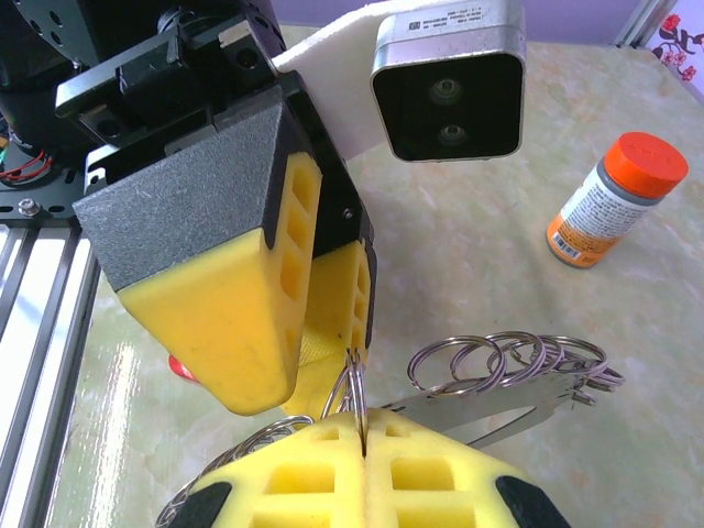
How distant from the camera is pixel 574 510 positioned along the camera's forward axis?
0.264 meters

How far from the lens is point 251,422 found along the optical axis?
267mm

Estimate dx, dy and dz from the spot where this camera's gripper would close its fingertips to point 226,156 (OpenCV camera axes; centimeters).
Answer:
(-3.1, -6.1, 0.4)

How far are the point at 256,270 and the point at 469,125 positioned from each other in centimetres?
8.5

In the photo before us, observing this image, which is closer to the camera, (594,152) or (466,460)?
(466,460)

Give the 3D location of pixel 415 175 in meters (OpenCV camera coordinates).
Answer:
(0.058, -0.086, 0.415)

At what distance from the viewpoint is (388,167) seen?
0.416 m

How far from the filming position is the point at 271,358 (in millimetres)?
91

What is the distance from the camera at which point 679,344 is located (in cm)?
34.5

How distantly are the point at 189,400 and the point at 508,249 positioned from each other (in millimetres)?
282

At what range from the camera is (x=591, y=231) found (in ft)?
1.118

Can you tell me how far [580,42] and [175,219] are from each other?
0.829 m

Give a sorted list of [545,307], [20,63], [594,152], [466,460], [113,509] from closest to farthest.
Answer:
1. [466,460]
2. [113,509]
3. [20,63]
4. [545,307]
5. [594,152]

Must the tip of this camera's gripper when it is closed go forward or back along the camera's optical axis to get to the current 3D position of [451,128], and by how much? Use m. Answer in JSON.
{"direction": "forward", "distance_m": 0.042}

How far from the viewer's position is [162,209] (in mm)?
95

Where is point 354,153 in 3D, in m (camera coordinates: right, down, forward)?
(0.000, -0.041, 0.157)

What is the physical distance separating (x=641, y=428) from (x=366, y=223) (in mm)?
274

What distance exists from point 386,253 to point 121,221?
272 millimetres

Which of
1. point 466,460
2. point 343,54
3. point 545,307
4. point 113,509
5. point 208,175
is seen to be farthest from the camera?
point 545,307

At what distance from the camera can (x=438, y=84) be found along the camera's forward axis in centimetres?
11.9

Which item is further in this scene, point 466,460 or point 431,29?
point 431,29

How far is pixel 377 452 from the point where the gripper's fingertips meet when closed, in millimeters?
22

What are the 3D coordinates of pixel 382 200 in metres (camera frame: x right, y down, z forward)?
(0.025, -0.058, 0.390)

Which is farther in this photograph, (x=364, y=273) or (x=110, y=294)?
(x=110, y=294)

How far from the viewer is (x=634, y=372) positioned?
326mm

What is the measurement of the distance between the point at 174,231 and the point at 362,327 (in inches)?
3.09

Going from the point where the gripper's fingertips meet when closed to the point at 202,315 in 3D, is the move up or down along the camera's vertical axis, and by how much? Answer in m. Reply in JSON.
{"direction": "up", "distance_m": 0.026}
